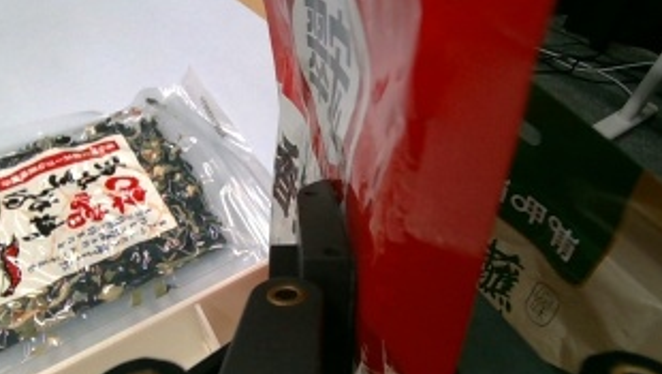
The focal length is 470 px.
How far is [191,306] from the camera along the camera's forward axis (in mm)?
201

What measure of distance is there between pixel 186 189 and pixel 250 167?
0.165 ft

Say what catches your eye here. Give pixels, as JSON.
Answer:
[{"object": "pouch", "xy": [445, 88]}]

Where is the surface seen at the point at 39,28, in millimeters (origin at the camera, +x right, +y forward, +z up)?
(-283, 429, 154)

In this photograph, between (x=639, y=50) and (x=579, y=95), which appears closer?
(x=579, y=95)

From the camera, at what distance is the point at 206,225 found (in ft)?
0.908

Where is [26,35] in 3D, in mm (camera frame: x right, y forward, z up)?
(-290, 419, 144)

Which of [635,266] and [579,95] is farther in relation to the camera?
[579,95]

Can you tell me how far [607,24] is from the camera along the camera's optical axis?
183.4 centimetres

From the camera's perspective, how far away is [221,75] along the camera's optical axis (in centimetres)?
40.2

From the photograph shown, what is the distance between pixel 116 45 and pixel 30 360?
30.2 cm

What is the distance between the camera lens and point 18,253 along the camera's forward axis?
0.247 meters

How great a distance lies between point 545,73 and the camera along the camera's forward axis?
1.718 m

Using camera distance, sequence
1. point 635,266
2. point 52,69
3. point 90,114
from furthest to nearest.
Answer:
point 52,69 → point 90,114 → point 635,266

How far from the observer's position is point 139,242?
263 mm

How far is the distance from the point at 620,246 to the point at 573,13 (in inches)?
84.32

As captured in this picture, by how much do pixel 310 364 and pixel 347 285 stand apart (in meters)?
0.024

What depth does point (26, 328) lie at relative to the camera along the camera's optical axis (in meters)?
0.224
